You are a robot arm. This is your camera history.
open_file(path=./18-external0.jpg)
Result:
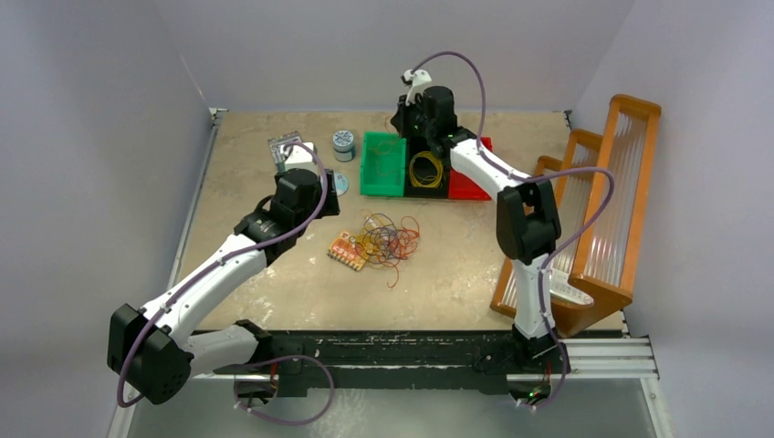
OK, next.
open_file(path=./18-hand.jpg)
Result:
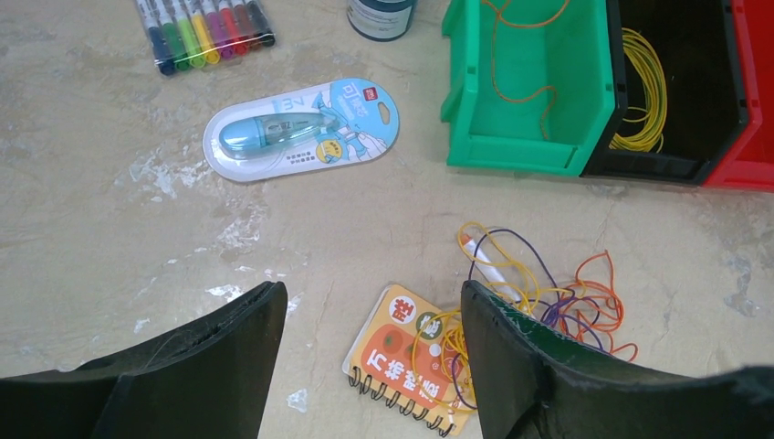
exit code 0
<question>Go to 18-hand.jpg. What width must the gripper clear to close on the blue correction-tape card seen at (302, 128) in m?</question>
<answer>0.073 meters</answer>
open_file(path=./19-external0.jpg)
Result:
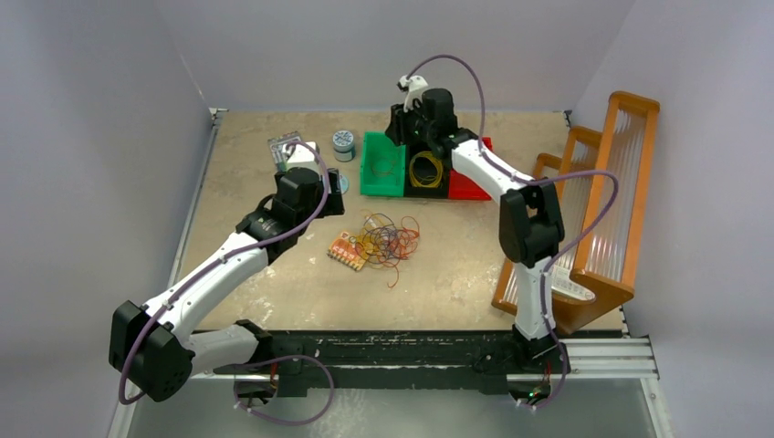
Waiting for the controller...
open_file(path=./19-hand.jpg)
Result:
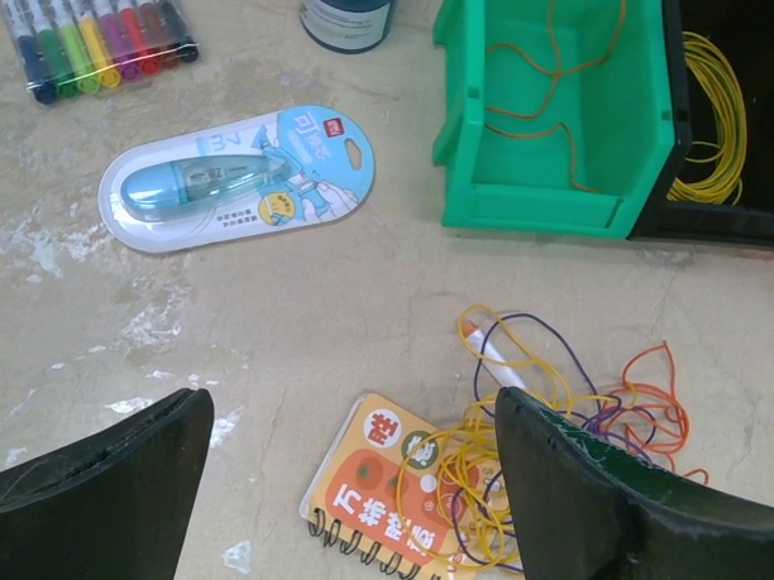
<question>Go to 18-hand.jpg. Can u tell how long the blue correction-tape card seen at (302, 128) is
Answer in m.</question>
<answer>0.170 meters</answer>
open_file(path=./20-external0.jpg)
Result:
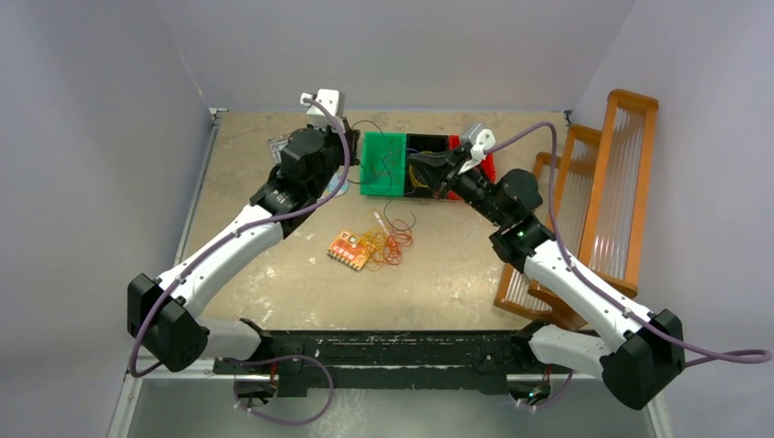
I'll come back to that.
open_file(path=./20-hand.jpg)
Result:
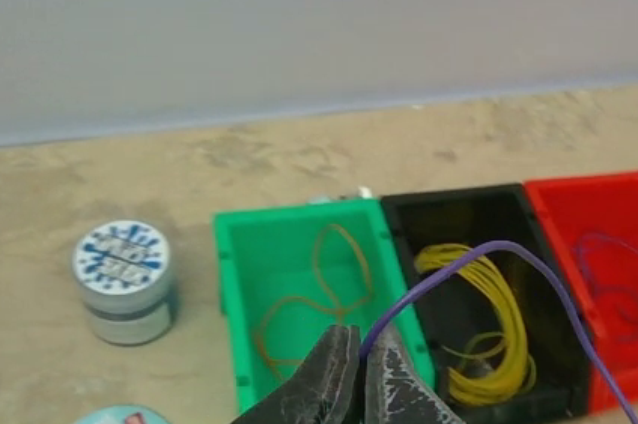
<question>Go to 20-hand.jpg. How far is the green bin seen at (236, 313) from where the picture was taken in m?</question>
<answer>0.404 meters</answer>
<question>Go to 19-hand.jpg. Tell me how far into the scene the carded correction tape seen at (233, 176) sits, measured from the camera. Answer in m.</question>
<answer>0.321 meters</answer>
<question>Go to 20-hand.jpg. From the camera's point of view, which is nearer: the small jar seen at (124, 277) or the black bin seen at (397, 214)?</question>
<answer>the small jar</answer>
